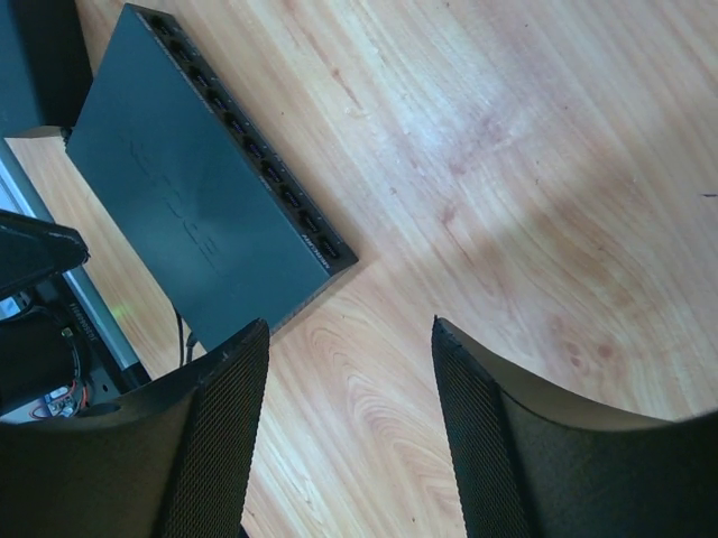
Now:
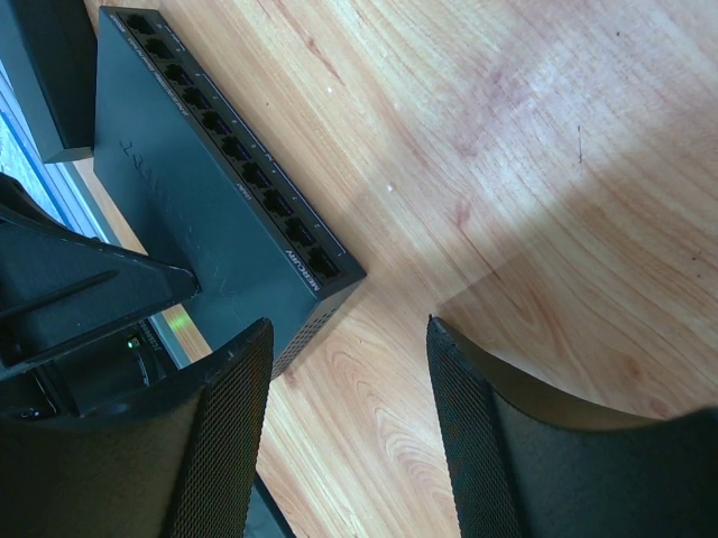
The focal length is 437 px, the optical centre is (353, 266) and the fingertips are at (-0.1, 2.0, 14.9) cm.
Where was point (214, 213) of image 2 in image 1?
[227, 200]
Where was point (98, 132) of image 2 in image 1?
[84, 116]
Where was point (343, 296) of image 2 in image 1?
[335, 278]
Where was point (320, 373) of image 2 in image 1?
[295, 349]
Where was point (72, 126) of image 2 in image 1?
[52, 106]
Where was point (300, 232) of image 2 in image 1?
[306, 222]
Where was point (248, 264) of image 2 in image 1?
[258, 247]
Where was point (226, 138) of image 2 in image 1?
[243, 137]
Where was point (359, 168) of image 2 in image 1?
[365, 175]
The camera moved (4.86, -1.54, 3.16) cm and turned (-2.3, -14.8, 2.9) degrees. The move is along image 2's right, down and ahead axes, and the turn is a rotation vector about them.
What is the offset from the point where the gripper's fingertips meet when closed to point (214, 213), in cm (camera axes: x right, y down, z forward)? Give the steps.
In image 1: (227, 200)
Lens distortion: small
With the camera's turn undone = (227, 200) rotated by (2.3, 14.8, -2.9) degrees = (339, 188)
Disparity in x = 339 − 214 = 125 px
Pixels from centre = 339 − 353 = -14 px
Depth = (focal length × move right − pixels from centre × move ahead) / disparity = (437 × 4.86 − (-14) × 3.16) / 125 = (2123.82 − (-44.24)) / 125 = 2168.06 / 125 = 17.3 cm
Right of the camera = (x − centre x) × depth / focal length = (214 − 353) × 17.3 / 437 = -5.5 cm
Down from the camera = (y − centre y) × depth / focal length = (213 − 266) × 17.3 / 437 = -2.1 cm
Offset = (right, down, depth) − fingertips = (-5.5, -2.1, 17.3) − (-0.1, 2.0, 14.9) = (-5.4, -4.1, 2.4) cm
If I closed now, would that point be between the fingertips? no
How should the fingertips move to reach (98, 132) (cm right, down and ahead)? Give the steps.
In image 1: (84, 116)
Lens distortion: small
With the camera's turn undone = (84, 116) rotated by (2.3, 14.8, -2.9) degrees = (212, 124)
Disparity in x = 212 − 98 = 114 px
Pixels from centre = 212 − 353 = -141 px
Depth = (focal length × move right − pixels from centre × move ahead) / disparity = (437 × 4.86 − (-141) × 3.16) / 114 = (2123.82 − (-445.56)) / 114 = 2569.38 / 114 = 22.5 cm
Right of the camera ≈ -13.4 cm
Down from the camera ≈ -7.0 cm
Offset = (right, down, depth) − fingertips = (-13.4, -7.0, 22.5) − (-0.1, 2.0, 14.9) = (-13.3, -9.0, 7.6) cm
If I closed now, would that point be between the fingertips? no
